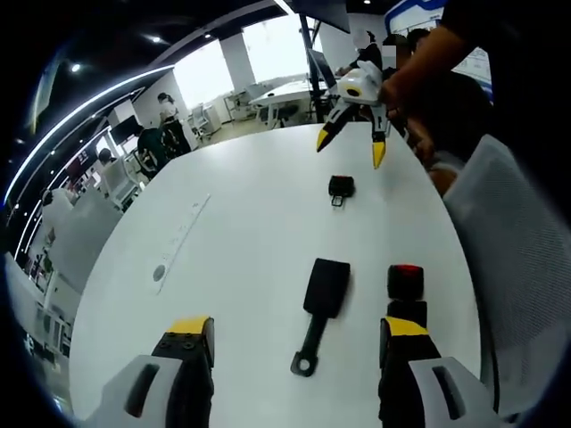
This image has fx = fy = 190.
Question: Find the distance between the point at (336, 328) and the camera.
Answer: 21.3 centimetres

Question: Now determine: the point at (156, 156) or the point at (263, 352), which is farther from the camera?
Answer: the point at (156, 156)

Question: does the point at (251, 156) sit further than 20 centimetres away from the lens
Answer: yes

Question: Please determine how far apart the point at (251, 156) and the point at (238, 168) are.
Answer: 7.3 centimetres

